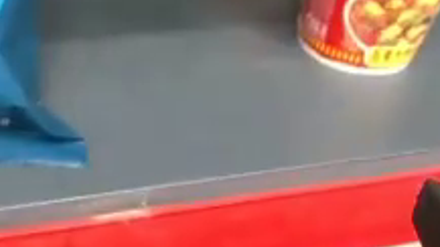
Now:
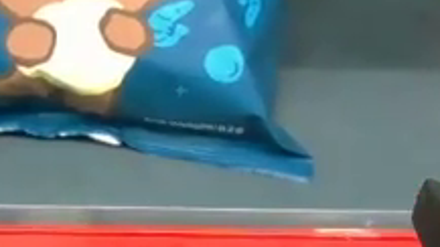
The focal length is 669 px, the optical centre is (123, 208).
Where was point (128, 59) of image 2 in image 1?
out of view
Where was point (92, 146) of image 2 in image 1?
out of view
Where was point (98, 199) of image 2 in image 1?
out of view
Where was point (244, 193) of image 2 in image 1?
[19, 187]
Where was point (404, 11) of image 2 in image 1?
out of view
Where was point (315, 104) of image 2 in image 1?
[84, 78]
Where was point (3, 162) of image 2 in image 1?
out of view
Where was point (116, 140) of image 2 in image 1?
out of view
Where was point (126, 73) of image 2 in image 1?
out of view
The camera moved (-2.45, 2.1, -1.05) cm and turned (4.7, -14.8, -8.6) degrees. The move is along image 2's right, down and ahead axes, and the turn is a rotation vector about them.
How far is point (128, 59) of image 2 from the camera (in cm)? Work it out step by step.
Same point in image 1: out of view, so can't triangulate
Estimated depth ≈ 29.5 cm
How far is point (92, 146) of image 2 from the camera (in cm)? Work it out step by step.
Same point in image 1: out of view, so can't triangulate
Estimated depth ≈ 32.9 cm
